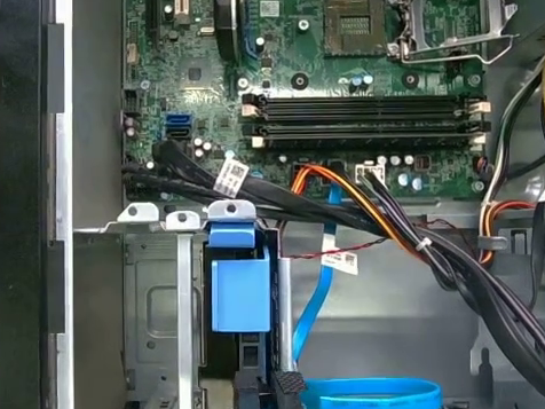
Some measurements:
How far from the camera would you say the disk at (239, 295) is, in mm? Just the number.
164
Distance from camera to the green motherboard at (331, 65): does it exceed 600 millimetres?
No
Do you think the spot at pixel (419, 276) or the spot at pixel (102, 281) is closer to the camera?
spot at pixel (102, 281)
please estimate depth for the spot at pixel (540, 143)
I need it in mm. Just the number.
332
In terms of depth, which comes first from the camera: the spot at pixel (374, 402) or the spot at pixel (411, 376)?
spot at pixel (374, 402)
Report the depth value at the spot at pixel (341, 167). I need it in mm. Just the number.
282
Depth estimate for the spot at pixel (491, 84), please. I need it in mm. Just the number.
333
